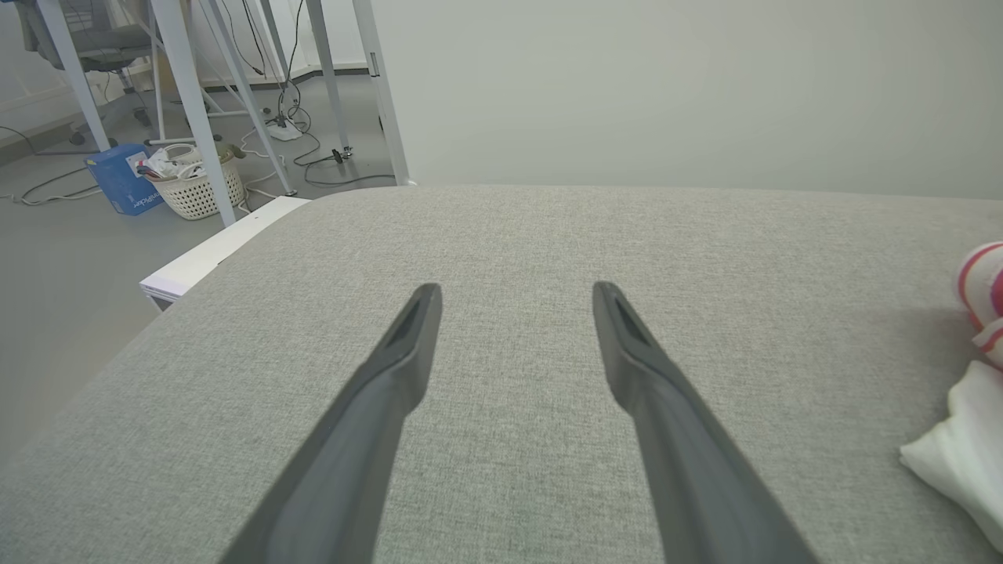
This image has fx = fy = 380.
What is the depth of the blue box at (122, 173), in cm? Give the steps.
Actual size: about 22.4 cm
Edges: (112, 147), (138, 215)
Size in pixels = sqrt((138 - 112)^2 + (215 - 147)^2) = 73 px
Distance from the camera = focal length * actual size / size in pixels = 380 * 22.4 / 73 = 116.6 cm
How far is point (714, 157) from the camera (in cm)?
56.7
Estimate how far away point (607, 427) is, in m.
0.18
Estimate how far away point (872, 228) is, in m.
0.29
